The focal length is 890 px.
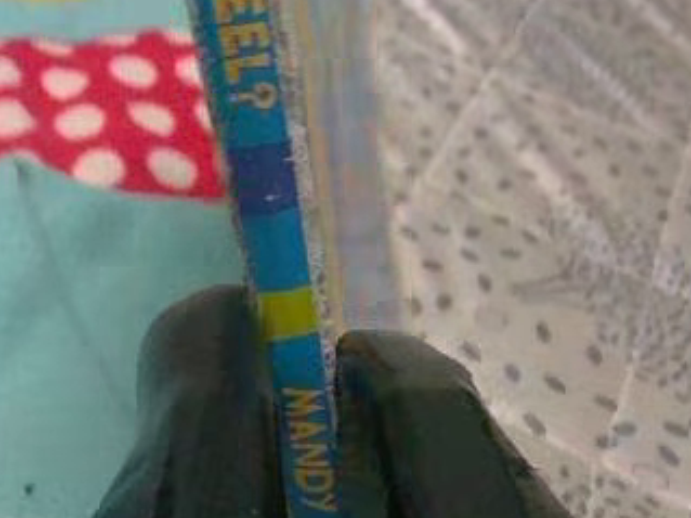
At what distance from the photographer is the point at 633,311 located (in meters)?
0.324

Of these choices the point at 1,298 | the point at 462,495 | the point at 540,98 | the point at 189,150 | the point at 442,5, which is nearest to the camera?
the point at 462,495

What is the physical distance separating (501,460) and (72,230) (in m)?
0.208

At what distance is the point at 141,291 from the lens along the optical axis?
0.249 metres

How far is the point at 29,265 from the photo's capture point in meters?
0.239

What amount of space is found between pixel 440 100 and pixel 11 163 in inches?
7.98

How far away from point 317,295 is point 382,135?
0.282m

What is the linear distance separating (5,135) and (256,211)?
0.238 metres

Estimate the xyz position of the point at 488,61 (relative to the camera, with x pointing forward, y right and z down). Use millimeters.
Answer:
(430, 66, -92)

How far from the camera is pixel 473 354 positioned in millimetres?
284

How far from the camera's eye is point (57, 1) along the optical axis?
1.196 ft

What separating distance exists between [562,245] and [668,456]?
9.3cm

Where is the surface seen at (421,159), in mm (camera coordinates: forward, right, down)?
(356, 29, -39)

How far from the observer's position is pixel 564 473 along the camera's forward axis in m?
0.258

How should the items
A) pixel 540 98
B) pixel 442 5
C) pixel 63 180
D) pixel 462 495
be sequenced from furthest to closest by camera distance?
pixel 442 5 → pixel 540 98 → pixel 63 180 → pixel 462 495

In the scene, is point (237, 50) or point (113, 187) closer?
point (237, 50)

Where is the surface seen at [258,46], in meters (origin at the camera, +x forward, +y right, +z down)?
(0.075, -0.007, -0.018)

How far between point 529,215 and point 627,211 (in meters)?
0.046

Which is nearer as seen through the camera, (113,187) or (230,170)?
(230,170)

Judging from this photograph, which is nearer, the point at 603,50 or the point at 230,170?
the point at 230,170

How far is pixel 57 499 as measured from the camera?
0.188 meters

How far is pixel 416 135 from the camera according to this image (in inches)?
14.52

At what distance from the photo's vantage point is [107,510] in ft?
0.226
